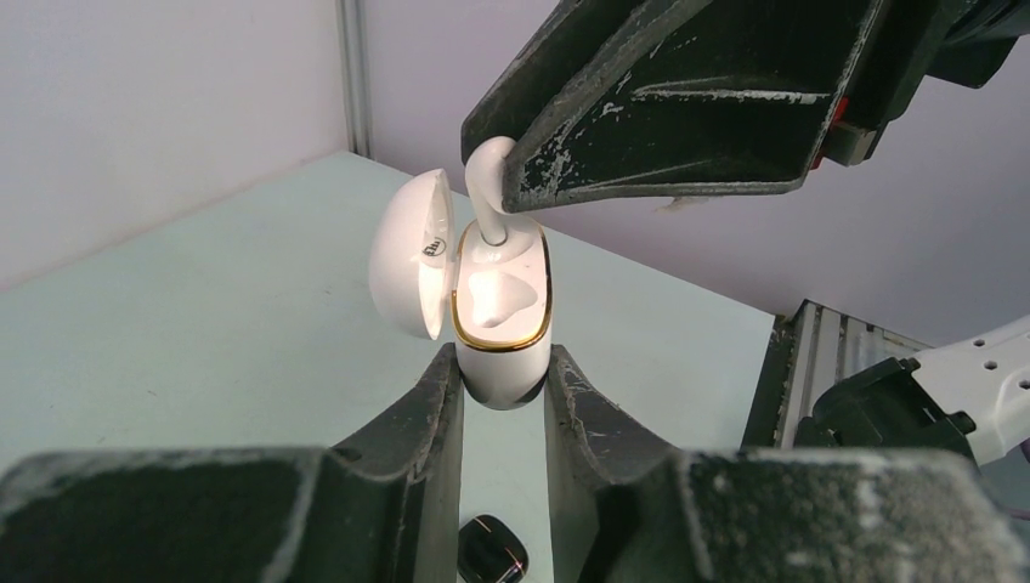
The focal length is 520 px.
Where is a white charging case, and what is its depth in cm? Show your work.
Pixel: (434, 273)
Edge pixels: (375, 239), (551, 335)
Span in the image = √((551 - 375)² + (335 - 239)²) = 200 px
Real span ≈ 4.3 cm
Distance = focal length · real span / span in the image = 520 · 4.3 / 200 = 11.2 cm
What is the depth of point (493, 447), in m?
0.448
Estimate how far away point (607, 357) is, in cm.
54.9
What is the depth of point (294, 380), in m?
0.480
